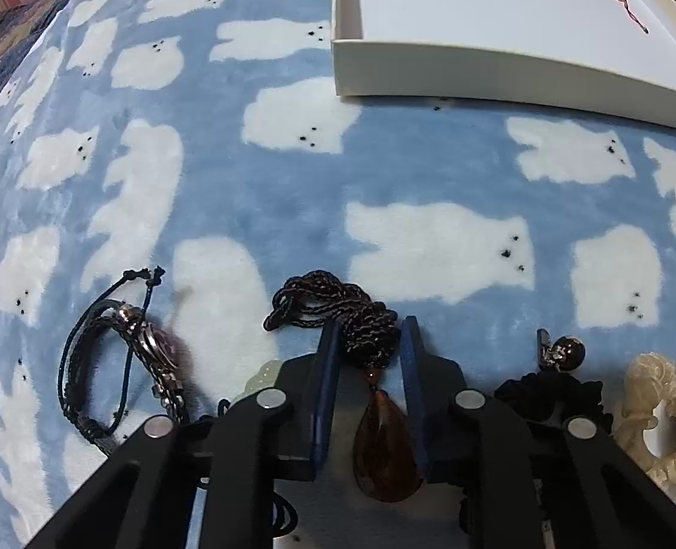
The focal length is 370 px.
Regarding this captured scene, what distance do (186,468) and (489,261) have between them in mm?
125

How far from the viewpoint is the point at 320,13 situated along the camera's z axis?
191 mm

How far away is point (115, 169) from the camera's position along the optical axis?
16.1 centimetres

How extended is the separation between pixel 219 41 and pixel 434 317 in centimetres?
20.1

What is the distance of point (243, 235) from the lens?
0.480ft

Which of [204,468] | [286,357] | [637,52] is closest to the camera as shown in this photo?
[204,468]

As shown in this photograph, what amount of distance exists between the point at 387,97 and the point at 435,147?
1.49 inches

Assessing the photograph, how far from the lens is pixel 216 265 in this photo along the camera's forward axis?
0.14 metres

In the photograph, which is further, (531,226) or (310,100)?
(310,100)

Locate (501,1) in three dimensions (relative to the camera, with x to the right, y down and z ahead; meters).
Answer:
(0.115, -0.195, 0.193)

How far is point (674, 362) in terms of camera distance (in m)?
0.12

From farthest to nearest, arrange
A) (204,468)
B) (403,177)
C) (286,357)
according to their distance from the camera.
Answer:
(403,177), (286,357), (204,468)

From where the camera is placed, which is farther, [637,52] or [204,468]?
[637,52]

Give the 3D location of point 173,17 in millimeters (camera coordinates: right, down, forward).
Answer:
(-125, -181, 201)

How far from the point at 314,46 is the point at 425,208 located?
0.12m

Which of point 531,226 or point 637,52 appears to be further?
point 637,52

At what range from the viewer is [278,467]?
0.07 metres

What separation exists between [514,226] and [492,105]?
7.0 cm

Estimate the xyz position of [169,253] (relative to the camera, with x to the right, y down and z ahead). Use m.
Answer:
(-0.072, -0.007, 0.145)

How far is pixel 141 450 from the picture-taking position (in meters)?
0.06

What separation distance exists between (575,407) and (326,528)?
9.9cm

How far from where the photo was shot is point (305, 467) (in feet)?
0.23

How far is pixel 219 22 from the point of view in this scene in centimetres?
19.3
